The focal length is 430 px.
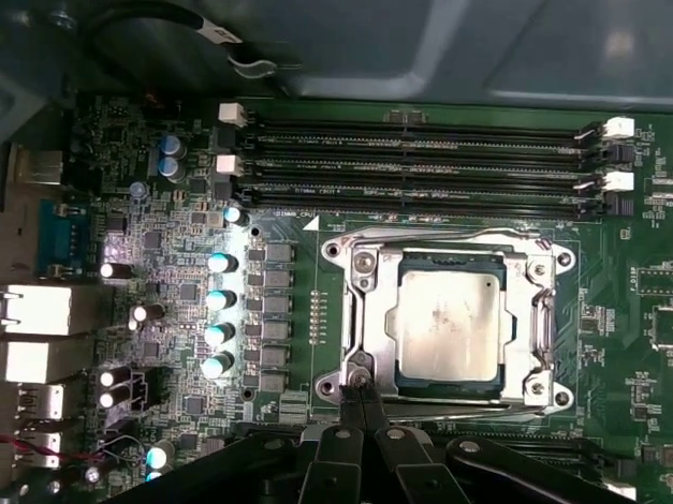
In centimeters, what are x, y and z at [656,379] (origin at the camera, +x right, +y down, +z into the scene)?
(12.9, 5.1, 16.9)

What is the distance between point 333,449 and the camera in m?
0.097

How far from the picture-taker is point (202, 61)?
0.509 feet

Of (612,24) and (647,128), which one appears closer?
(612,24)

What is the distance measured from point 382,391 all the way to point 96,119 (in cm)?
16.4

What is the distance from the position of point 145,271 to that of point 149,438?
68mm

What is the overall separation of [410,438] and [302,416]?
0.237 feet

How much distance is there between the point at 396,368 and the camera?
6.48 inches

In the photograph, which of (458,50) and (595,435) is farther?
(595,435)

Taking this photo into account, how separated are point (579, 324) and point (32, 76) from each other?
20.9 cm

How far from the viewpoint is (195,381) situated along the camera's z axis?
172mm

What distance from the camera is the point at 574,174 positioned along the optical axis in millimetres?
171

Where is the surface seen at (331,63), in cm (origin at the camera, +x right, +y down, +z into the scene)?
(-0.2, -7.0, 15.9)

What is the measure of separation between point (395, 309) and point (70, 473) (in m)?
0.144

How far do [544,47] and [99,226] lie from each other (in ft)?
0.589

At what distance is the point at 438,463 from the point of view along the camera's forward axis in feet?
0.304

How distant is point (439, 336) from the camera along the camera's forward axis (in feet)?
0.538

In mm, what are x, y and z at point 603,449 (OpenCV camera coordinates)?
(101, 75, 159)

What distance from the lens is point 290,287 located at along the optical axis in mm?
172

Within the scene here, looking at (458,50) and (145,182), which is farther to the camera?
(145,182)

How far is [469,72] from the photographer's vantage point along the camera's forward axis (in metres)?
0.153
